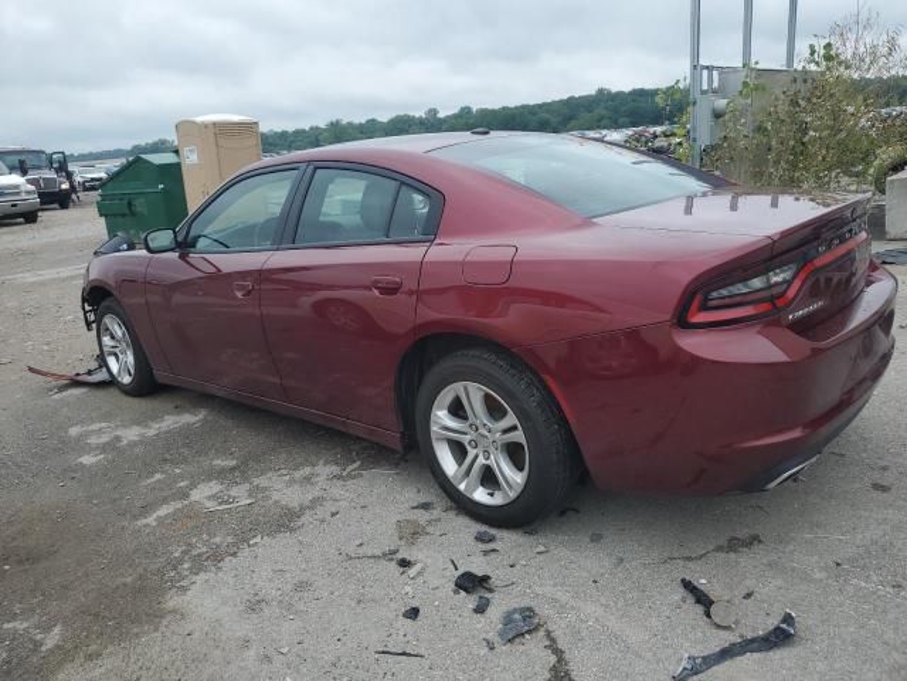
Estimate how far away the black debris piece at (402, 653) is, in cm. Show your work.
Endpoints: (374, 652), (424, 655)
Actual span ~ 15.5 cm
Apparent span = sqrt((424 - 374)**2 + (655 - 652)**2) = 50 px
Focal length ~ 810 px
Depth = focal length * actual span / apparent span = 810 * 15.5 / 50 = 251.1 cm
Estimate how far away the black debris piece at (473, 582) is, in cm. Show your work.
Endpoints: (453, 583), (491, 580)
Actual span ~ 13.6 cm
Apparent span = sqrt((491 - 453)**2 + (583 - 580)**2) = 38 px
Depth = focal length * actual span / apparent span = 810 * 13.6 / 38 = 289.9 cm
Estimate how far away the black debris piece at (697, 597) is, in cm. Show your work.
Endpoints: (680, 578), (711, 617)
Actual span ~ 16.2 cm
Apparent span = sqrt((711 - 680)**2 + (617 - 578)**2) = 50 px
Depth = focal length * actual span / apparent span = 810 * 16.2 / 50 = 262.4 cm
